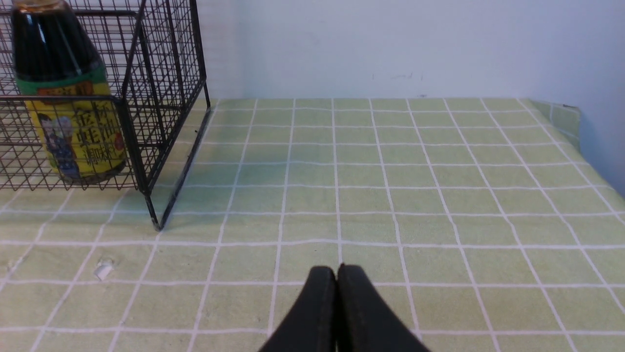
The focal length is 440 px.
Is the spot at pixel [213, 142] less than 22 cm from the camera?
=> no
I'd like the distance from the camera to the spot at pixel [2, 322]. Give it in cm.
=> 29.4
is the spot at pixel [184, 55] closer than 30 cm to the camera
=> no
